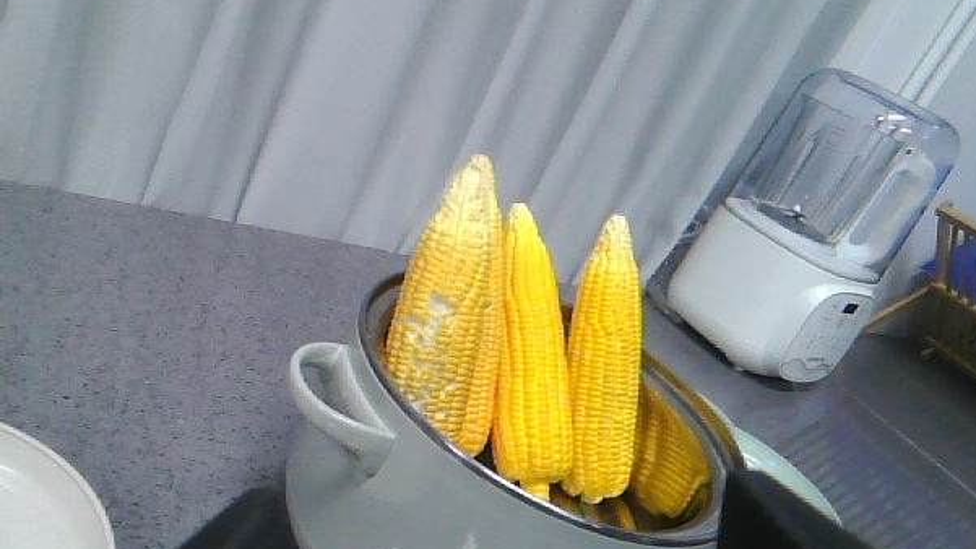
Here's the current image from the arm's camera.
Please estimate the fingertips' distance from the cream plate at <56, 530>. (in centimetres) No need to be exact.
33 centimeters
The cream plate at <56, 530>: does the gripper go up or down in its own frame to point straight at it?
down
